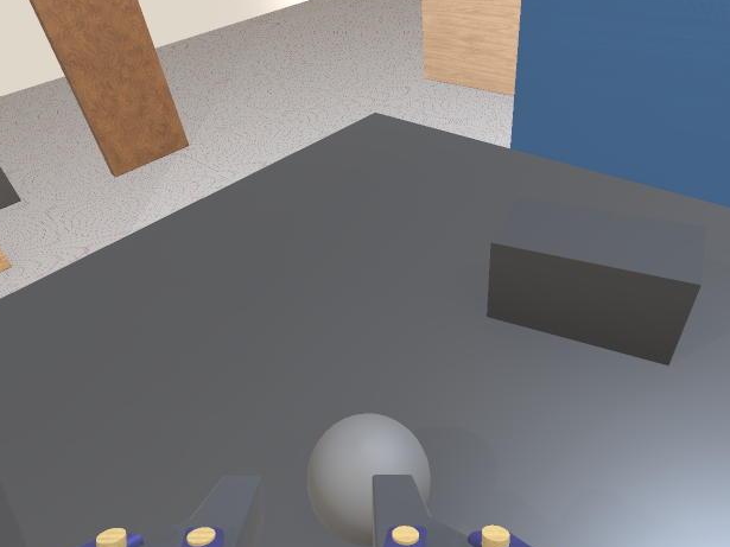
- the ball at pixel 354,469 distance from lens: 14.7 cm
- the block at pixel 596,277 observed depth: 20.0 cm
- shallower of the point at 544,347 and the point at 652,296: the point at 652,296
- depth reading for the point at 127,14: 213.8 cm
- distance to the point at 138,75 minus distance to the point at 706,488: 209.0 cm
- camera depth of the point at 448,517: 17.1 cm
